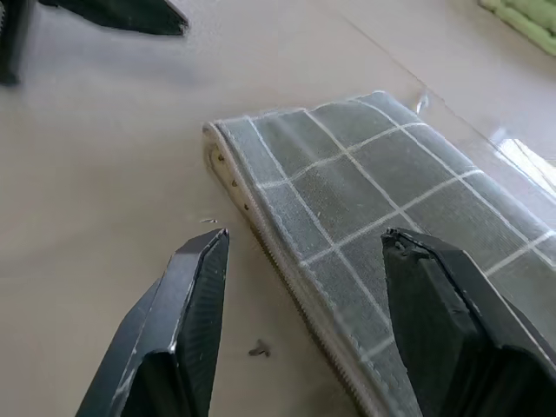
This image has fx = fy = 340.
Q: Work out how far the surface at 449,176 is from the surface at 377,225. (in cm) Answer in JSON.
A: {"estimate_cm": 4.9}
Q: Work out how far the surface at 131,333 is from the surface at 217,320. (in cm) Answer in JSON.
A: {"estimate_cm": 2.9}
Q: Work out how far the surface at 308,382 is from the surface at 14,294. (in cm) Answer in JSON.
A: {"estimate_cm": 10.3}
Q: Distance of the surface at 213,355 from the lens in cm? Answer in JSON.
A: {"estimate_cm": 7.7}
Q: What is the distance between the camera and the surface at 449,176 in cm? Answer in JSON.
A: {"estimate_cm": 16.7}
Q: How far from the camera would you say the surface at 14,294 is in cm? Answer in JSON.
A: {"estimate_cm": 11.6}
Q: quick q: the surface at 308,382 under 5.7 cm from the cam? Answer in JSON.
A: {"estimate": false}
Q: camera to the surface at 377,225 distance pls
(in cm) Answer in JSON.
A: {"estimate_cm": 15.1}
